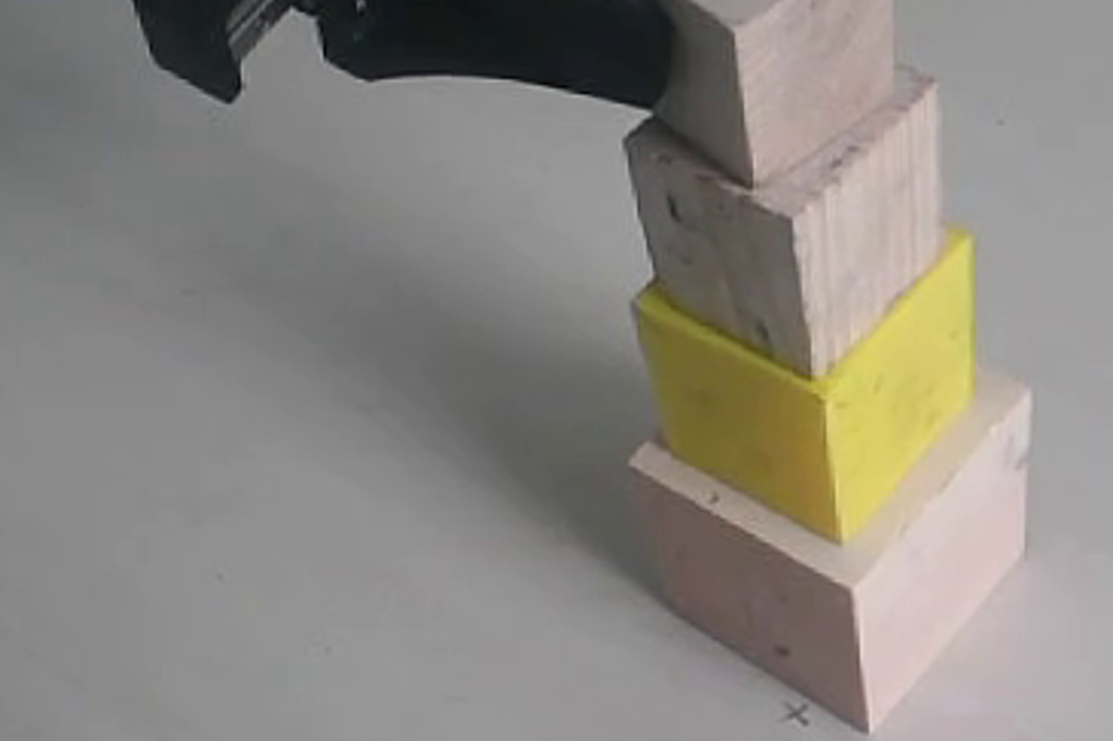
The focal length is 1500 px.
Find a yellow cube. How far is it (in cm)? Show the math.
Pixel: (818, 446)
Opposite edges: (662, 430), (974, 371)
Apparent span = √((974 - 662)² + (430 - 371)²) = 318 px
True span ≈ 8.3 cm
Depth = focal length · true span / apparent span = 1500 · 8.3 / 318 = 39.2 cm
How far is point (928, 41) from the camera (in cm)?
63.7
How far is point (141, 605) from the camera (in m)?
0.53
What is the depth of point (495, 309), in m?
0.58
